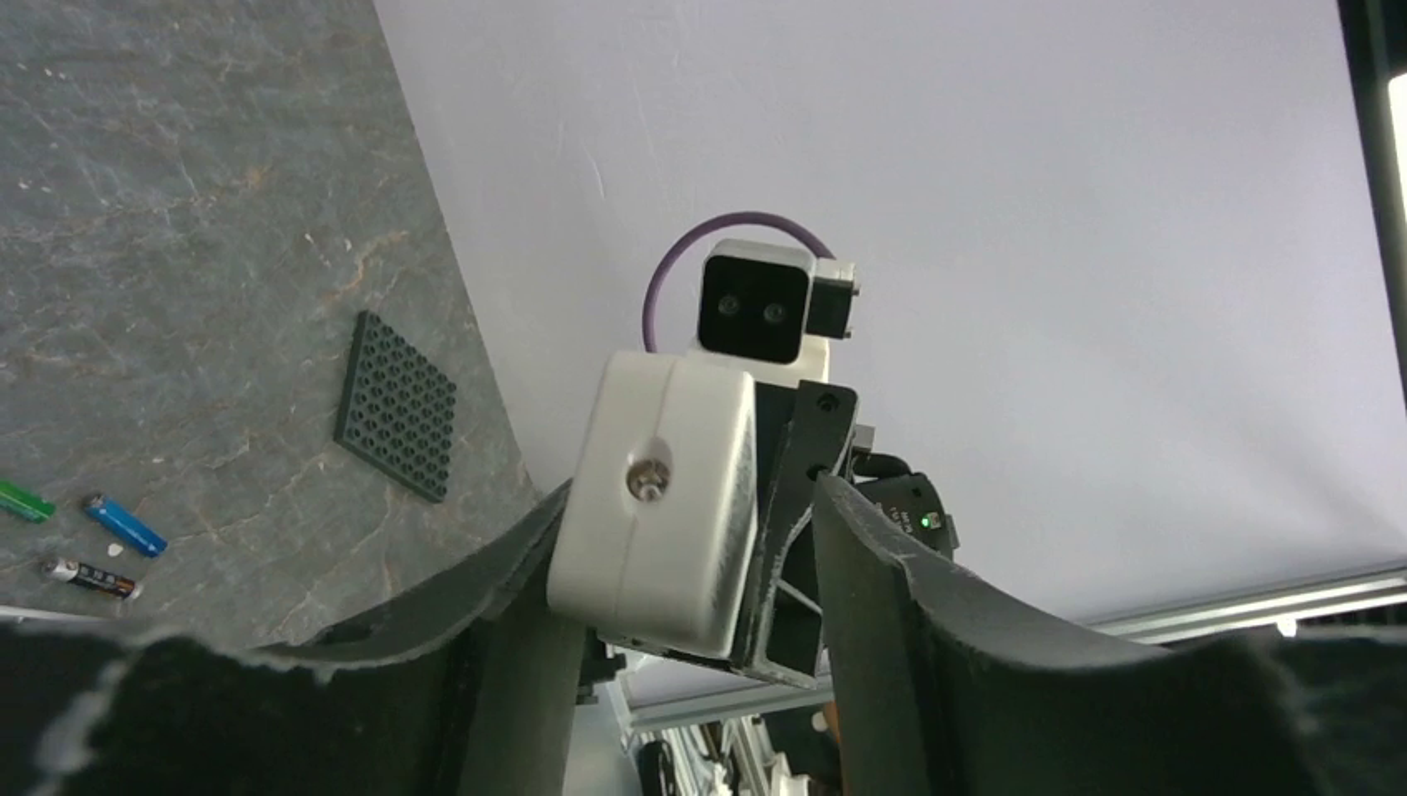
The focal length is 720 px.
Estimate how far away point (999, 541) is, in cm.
83.7
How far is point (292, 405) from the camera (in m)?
0.51
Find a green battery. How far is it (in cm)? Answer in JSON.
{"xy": [24, 499], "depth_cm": 32.4}
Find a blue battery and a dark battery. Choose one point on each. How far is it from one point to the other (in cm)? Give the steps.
Blue battery: at (126, 526), depth ≈ 36.5 cm
Dark battery: at (92, 577), depth ≈ 34.3 cm
Difference across the image ≈ 2.1 cm
Depth difference = 36.5 - 34.3 = 2.2 cm
Total distance = √(difference across the image² + depth difference²) = √(2.1² + 2.2²) = 3.0 cm
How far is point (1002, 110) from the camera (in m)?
0.76
